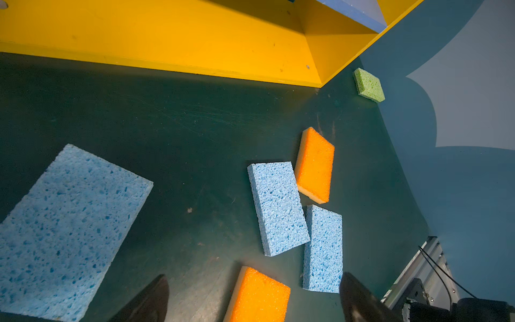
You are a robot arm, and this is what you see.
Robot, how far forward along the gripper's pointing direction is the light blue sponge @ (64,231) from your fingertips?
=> 0.053 meters
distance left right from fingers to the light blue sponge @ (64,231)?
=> left: 0.153 meters
